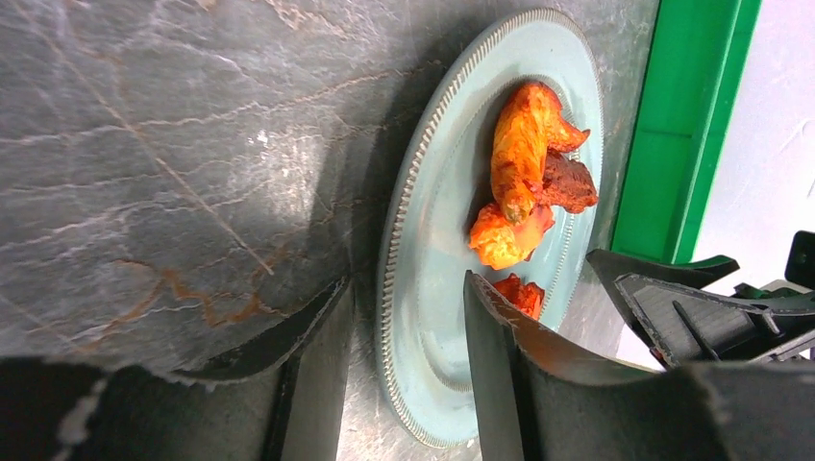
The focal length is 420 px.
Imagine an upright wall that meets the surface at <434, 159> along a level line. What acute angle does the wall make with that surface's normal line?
15°

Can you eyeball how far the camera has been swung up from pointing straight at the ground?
52°

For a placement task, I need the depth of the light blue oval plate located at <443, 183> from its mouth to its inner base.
0.6 inches

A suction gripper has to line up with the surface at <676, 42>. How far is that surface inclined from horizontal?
81°

